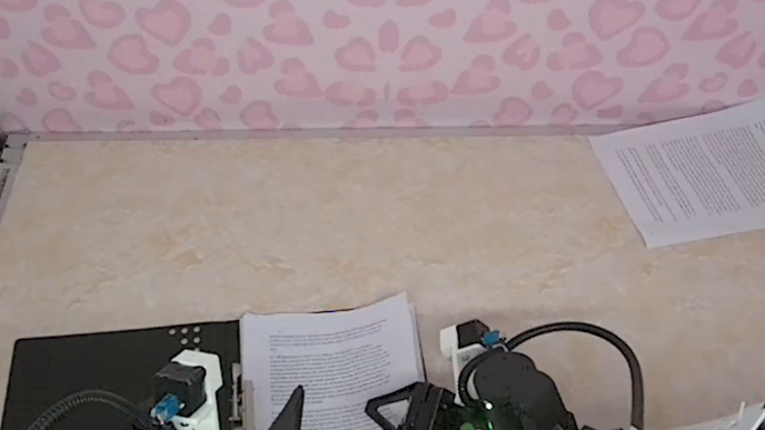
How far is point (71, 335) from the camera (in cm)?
102.6
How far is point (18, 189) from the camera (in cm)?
119.0
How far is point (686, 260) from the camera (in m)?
1.088
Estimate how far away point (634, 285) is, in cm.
106.6
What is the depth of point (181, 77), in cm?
119.0
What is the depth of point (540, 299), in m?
1.050
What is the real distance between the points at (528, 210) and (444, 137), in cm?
17.4
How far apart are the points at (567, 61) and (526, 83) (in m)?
0.065
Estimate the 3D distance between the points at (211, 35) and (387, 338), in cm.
47.8
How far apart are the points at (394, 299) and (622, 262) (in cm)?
31.3
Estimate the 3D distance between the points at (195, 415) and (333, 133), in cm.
70.1
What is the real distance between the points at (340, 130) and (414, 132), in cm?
11.1
